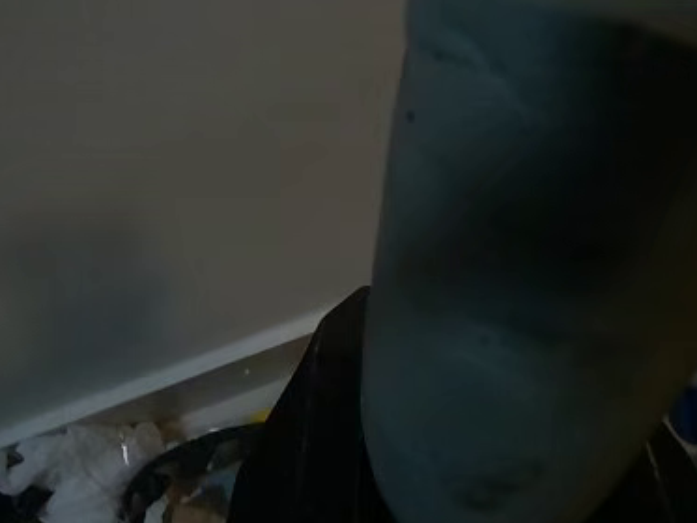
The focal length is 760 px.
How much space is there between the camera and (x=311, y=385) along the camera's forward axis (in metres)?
0.075

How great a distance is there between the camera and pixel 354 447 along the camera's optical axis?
6.8 centimetres

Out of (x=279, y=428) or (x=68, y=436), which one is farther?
(x=68, y=436)

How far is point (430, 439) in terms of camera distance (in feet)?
0.192

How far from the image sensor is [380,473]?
65mm

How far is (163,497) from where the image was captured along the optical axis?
0.641 m

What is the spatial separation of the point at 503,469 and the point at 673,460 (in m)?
0.023

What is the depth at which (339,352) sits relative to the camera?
0.079 metres

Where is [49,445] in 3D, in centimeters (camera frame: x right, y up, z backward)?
(-24.9, -15.3, -66.4)

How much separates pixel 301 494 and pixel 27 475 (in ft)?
2.210

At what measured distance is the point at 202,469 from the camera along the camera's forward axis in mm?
636

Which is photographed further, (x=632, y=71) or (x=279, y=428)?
(x=279, y=428)

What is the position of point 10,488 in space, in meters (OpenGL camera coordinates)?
(-0.281, -0.189, -0.666)

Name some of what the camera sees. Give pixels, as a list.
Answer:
- stiff grey broom handle (587, 249)

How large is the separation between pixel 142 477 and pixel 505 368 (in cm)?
64.2

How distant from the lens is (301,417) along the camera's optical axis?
0.237 ft

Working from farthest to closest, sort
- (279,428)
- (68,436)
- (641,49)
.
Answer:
(68,436) > (279,428) > (641,49)

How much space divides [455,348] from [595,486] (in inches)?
0.70
